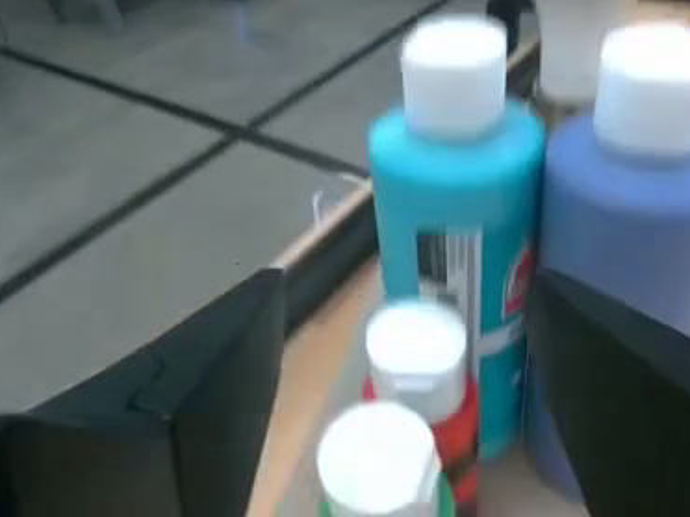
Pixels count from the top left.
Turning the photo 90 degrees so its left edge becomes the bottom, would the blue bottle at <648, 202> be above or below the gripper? above
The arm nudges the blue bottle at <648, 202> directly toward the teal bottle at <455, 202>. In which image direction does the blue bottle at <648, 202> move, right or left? left
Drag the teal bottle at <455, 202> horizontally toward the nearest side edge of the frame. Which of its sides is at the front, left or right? right
